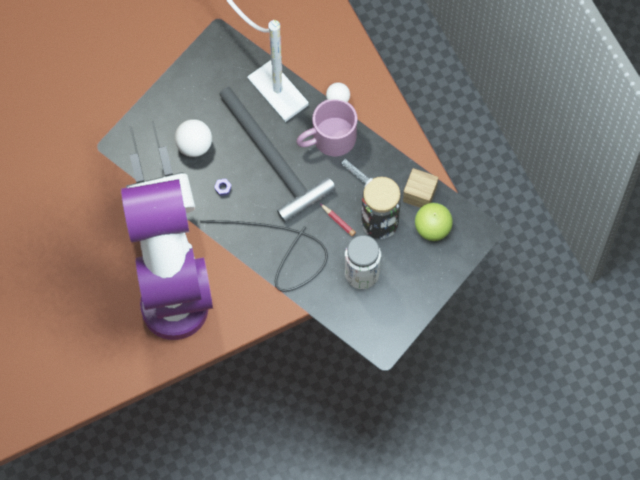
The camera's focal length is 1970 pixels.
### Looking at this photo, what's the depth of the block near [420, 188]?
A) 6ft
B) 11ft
B) 11ft

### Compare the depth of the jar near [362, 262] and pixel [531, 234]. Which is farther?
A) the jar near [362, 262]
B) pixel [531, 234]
B) pixel [531, 234]

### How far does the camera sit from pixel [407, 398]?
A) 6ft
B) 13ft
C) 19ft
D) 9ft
B) 13ft

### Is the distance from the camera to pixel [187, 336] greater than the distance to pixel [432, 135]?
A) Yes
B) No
B) No

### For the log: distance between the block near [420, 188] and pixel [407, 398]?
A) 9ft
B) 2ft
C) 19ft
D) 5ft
B) 2ft

